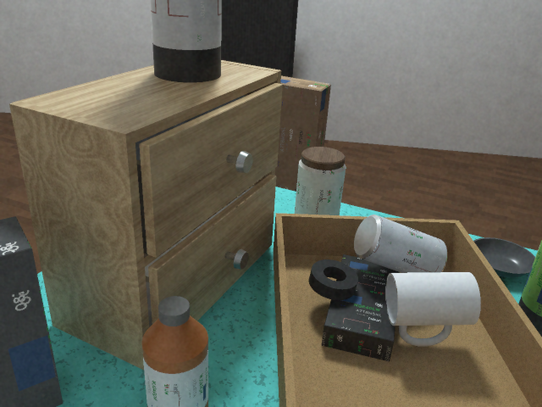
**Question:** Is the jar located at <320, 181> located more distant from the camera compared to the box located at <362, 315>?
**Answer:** Yep

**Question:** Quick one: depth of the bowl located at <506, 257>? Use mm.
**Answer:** Around 846 millimetres

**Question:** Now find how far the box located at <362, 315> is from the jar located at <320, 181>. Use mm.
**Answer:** Around 289 millimetres

